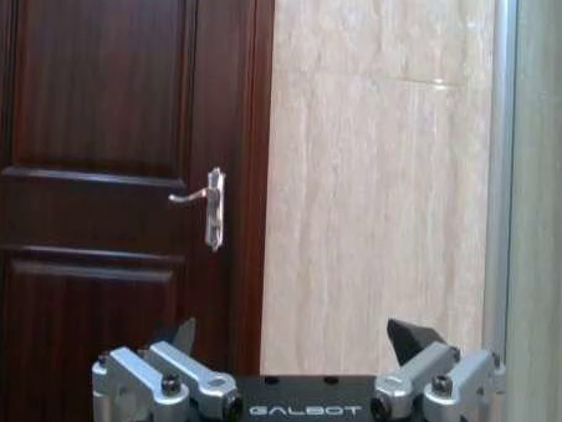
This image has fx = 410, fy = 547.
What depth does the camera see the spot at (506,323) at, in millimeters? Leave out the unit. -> 855
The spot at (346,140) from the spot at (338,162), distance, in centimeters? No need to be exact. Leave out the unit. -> 4
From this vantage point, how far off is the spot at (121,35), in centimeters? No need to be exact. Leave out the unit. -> 95
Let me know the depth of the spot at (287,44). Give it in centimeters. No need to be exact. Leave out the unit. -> 88
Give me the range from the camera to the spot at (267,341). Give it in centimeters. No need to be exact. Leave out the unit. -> 88
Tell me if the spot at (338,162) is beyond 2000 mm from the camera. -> no
